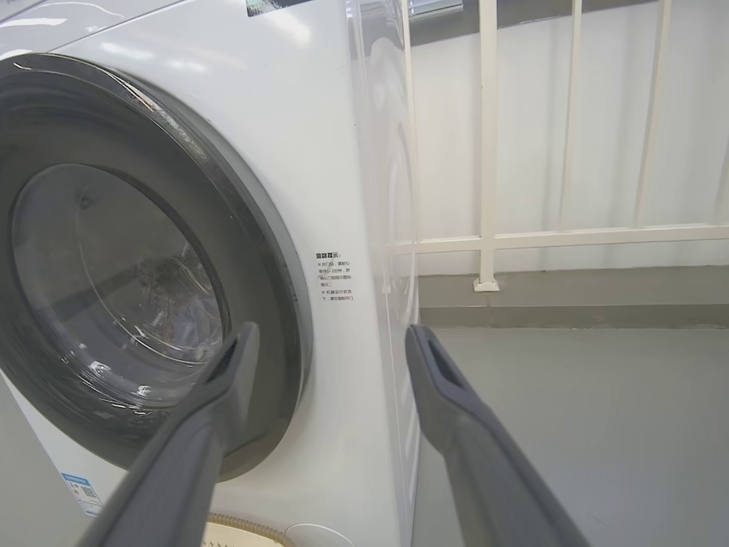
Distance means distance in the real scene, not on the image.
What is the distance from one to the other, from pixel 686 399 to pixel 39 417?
3.912 feet

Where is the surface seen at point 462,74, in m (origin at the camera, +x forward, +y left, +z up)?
(0.961, -0.248, 0.507)

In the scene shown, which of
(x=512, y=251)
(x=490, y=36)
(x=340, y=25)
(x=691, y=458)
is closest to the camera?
(x=340, y=25)

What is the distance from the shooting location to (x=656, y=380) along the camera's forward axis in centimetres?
86.0

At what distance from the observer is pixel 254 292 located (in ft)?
1.007

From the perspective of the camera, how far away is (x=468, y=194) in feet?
3.516

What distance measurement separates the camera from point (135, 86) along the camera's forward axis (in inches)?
10.26

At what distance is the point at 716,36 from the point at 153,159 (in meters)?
1.202

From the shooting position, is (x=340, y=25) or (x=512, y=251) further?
(x=512, y=251)

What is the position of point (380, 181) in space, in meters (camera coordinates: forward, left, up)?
(0.350, -0.015, 0.086)

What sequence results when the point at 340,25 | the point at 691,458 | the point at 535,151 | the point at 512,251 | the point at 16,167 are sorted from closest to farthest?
1. the point at 340,25
2. the point at 16,167
3. the point at 691,458
4. the point at 535,151
5. the point at 512,251

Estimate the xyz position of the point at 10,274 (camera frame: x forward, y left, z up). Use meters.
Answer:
(0.401, 0.439, -0.002)

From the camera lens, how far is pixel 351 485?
1.363 ft

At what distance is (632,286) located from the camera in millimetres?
1085

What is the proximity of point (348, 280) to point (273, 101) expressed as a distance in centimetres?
15.7

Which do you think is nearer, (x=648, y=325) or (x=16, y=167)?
(x=16, y=167)

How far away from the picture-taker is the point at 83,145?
29.7 centimetres

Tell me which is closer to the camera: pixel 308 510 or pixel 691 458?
pixel 308 510

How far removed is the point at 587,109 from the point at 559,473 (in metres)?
0.834

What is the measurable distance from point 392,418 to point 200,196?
284 millimetres

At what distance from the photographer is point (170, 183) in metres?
0.292

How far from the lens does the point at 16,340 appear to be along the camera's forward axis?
0.419m

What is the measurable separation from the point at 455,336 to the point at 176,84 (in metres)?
0.978
